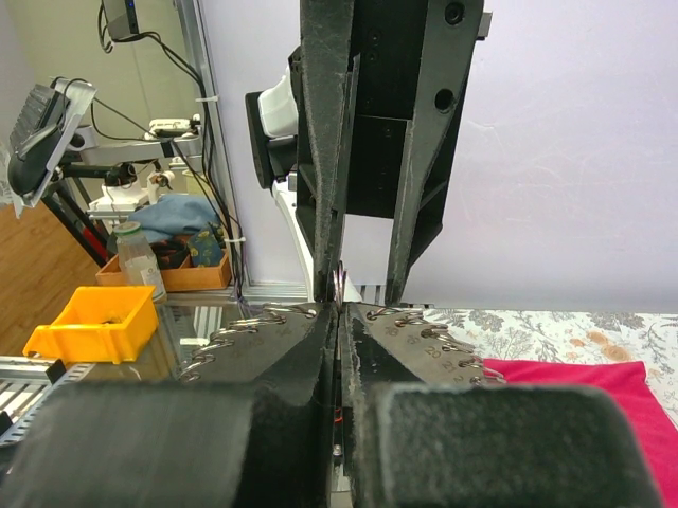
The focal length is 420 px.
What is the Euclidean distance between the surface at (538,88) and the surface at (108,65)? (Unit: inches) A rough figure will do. Roughly 91 in.
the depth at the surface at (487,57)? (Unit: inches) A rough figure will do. Roughly 25 in.
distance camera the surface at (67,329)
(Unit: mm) Roughly 629 mm.
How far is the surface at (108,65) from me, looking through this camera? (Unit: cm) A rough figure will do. Roughly 217 cm.
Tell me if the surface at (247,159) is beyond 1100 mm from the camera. No.
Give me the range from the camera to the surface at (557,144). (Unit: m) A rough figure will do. Roughly 0.67 m.
